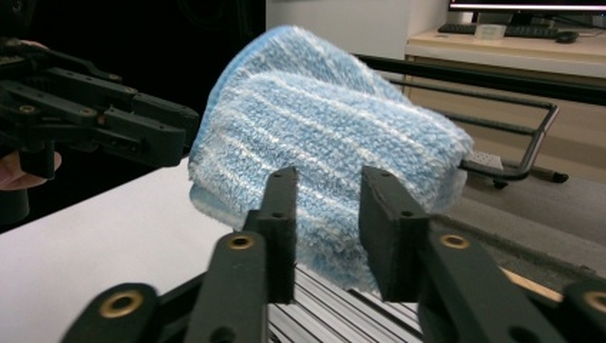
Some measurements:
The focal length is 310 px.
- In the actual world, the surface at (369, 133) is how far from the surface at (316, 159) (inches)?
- 1.2 in
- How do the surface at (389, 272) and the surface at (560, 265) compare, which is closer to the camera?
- The surface at (389, 272)
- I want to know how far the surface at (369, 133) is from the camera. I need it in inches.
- 6.2 in
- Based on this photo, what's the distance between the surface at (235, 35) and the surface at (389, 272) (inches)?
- 63.0 in
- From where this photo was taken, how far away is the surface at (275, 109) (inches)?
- 6.9 in
